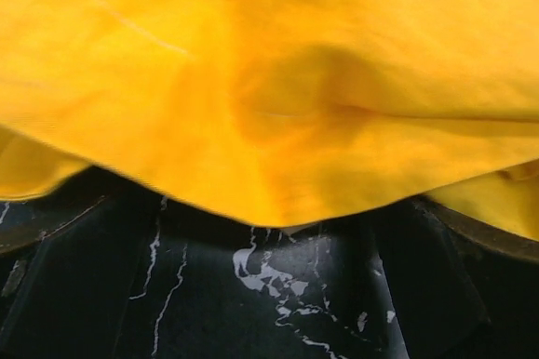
How close are the fingertips to the yellow fabric near (x=276, y=68), distance-wise? In meters, please. Leave out the unit.
0.053
